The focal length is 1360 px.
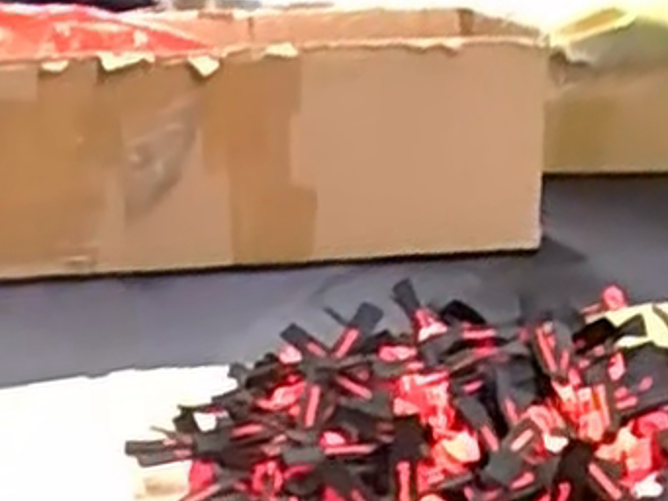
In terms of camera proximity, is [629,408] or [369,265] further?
[369,265]

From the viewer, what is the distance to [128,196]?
899 millimetres

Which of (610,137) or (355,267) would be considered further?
(610,137)

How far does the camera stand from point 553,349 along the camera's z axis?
2.096ft

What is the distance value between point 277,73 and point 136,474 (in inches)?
12.82

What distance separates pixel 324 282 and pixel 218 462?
33.5 centimetres

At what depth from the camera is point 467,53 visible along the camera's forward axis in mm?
908

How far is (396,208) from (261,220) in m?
0.09

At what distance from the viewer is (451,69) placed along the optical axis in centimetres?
90.5

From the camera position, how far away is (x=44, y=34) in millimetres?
885

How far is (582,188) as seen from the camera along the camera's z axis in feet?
3.81

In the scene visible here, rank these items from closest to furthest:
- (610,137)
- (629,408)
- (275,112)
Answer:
(629,408), (275,112), (610,137)

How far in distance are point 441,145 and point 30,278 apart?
28.8 cm

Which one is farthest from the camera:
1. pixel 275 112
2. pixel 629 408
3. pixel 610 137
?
pixel 610 137

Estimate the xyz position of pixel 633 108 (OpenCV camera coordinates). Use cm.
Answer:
(24.3, -11.5, 115.3)

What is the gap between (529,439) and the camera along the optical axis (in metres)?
0.59

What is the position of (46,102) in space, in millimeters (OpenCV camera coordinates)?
(-181, -94, 852)

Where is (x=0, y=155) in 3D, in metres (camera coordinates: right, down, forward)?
(-0.220, -0.063, 0.888)

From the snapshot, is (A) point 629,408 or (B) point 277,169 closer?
(A) point 629,408

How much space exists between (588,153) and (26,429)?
0.62m

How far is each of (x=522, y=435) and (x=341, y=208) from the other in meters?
0.36

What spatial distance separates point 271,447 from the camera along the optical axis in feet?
2.00

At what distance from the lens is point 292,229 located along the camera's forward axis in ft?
3.03
